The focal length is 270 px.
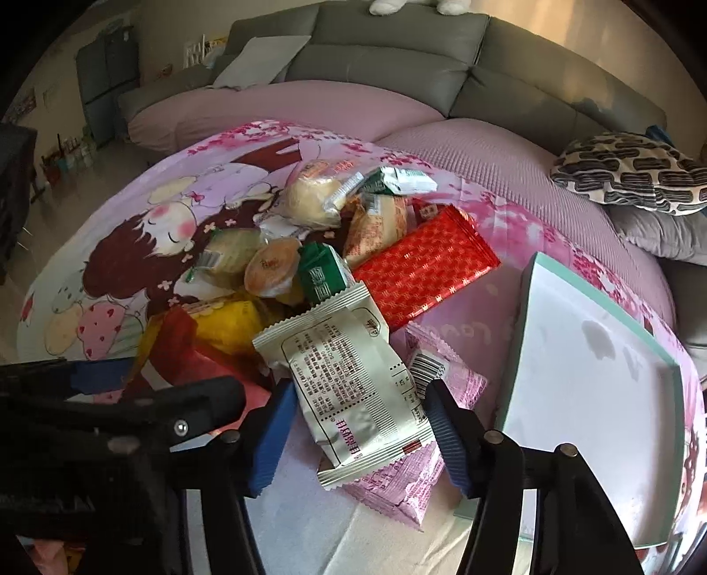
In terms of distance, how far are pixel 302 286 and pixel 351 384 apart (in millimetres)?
70

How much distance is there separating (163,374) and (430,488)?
0.473ft

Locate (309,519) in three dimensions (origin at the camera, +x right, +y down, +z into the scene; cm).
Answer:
(-2.6, 11.3, 11.5)

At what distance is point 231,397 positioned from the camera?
0.300 ft

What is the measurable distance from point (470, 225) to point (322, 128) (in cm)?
44.0

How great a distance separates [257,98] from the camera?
610 mm

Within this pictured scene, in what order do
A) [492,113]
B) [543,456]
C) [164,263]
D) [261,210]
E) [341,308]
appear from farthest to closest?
1. [492,113]
2. [261,210]
3. [164,263]
4. [341,308]
5. [543,456]

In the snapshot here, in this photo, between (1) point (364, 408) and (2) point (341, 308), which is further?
(2) point (341, 308)

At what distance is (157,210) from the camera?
0.770 ft

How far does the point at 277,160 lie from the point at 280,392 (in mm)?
308

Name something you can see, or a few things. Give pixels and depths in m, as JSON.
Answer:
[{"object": "white packet", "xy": [354, 385], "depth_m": 0.113}]

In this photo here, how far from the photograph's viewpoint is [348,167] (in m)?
0.219

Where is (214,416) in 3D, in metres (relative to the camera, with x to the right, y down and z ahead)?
(-0.050, 0.036, 0.079)

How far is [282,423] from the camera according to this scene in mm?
92

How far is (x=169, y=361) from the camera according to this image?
0.102 meters

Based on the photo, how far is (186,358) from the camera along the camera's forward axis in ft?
0.341

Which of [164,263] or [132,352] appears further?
[164,263]

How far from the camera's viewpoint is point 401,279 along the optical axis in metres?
0.184
